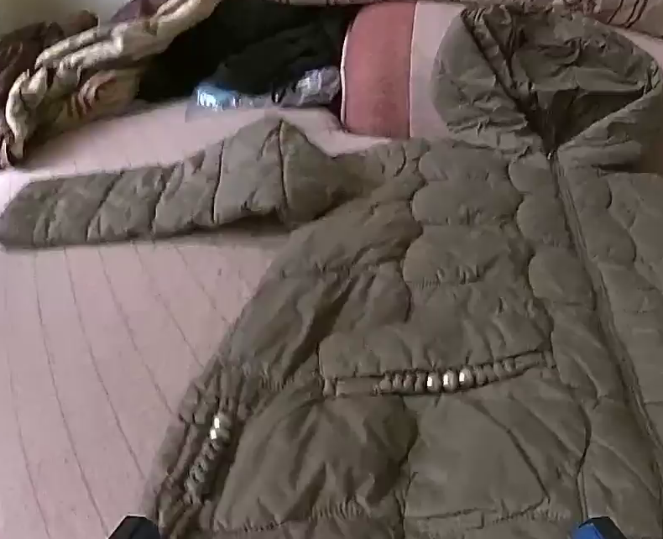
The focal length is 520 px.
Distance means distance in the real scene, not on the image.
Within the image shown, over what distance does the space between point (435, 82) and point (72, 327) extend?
1.680 ft

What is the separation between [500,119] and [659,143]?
0.915ft

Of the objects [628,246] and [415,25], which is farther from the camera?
[415,25]

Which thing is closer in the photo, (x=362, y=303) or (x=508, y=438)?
(x=508, y=438)

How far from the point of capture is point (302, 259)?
15.28 inches

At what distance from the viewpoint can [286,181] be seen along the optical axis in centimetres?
47.0

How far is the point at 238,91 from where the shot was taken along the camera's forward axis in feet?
2.627

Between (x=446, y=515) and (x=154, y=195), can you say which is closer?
(x=446, y=515)

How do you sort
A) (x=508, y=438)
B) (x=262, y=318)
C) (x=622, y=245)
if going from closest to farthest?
(x=508, y=438), (x=262, y=318), (x=622, y=245)

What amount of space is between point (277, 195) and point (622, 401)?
32.4 centimetres

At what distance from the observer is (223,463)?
0.247 metres

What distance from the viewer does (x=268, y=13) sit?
32.95 inches

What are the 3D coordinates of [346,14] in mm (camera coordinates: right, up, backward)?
(17, 439, -809)

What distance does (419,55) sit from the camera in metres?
0.713

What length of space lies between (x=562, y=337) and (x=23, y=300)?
0.456 metres

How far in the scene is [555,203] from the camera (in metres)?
0.504

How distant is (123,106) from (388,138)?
0.459 meters

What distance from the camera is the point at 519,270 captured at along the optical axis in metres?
0.386

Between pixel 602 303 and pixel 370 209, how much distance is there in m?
0.217

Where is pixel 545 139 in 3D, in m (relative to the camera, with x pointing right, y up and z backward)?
(0.279, 0.184, -0.639)

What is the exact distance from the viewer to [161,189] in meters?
0.545

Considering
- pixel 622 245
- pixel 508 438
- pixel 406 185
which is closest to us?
pixel 508 438

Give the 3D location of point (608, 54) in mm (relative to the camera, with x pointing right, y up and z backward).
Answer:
(350, 304, -572)
